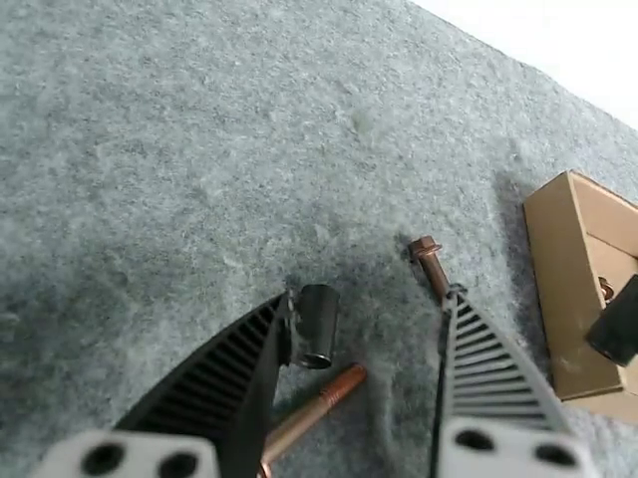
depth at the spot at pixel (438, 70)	0.38m
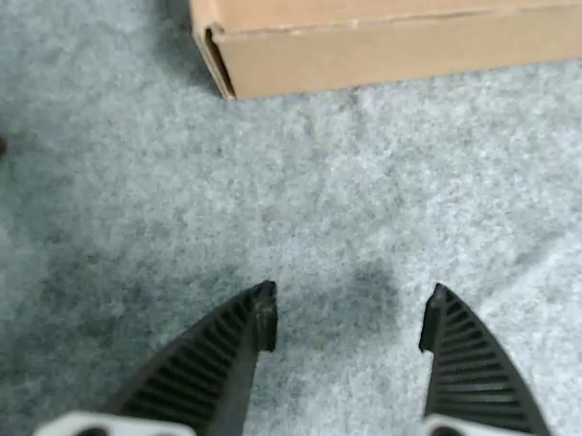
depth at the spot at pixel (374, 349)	0.13m
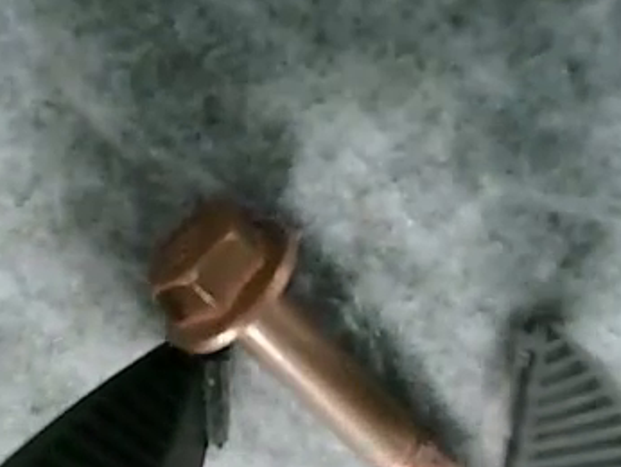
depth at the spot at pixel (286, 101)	0.10m
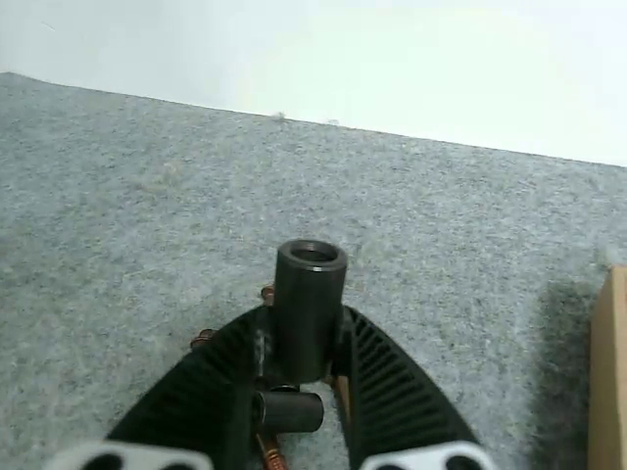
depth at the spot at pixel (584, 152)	0.41m
